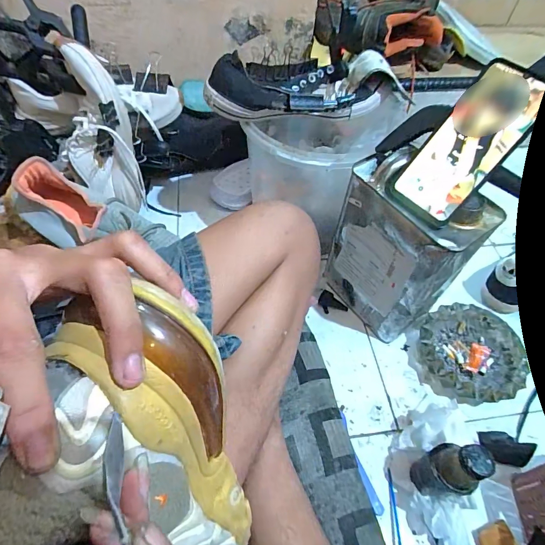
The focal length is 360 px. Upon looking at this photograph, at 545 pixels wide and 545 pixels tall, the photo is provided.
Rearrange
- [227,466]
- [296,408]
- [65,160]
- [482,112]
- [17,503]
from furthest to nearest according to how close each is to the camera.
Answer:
[65,160]
[296,408]
[482,112]
[227,466]
[17,503]

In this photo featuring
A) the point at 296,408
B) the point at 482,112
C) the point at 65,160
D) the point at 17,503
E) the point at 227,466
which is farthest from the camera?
the point at 65,160

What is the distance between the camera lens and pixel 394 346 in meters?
0.563

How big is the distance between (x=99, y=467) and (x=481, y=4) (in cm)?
123.3

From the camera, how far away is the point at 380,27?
70.9cm

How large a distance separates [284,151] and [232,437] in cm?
34.8

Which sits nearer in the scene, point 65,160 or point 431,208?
point 431,208

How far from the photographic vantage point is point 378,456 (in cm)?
47.2

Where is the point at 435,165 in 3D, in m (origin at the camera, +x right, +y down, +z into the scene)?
(0.180, -0.119, 0.401)

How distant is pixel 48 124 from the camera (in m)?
0.589

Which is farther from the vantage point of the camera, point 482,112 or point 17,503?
point 482,112

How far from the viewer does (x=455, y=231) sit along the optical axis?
404 mm

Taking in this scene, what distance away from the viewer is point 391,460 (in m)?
0.468

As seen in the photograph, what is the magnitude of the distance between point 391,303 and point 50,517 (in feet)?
1.503

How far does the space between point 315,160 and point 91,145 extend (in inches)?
12.90

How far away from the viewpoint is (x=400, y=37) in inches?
27.04

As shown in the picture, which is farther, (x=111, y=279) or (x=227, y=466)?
(x=227, y=466)

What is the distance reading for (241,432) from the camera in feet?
1.244

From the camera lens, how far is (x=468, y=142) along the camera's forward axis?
0.385 metres

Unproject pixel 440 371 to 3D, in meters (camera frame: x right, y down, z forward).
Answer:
(0.235, 0.138, 0.507)

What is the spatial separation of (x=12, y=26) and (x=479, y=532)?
33.68 inches

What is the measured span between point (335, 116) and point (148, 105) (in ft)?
1.022

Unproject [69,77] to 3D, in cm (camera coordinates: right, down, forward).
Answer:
(-29.7, -28.4, 52.9)
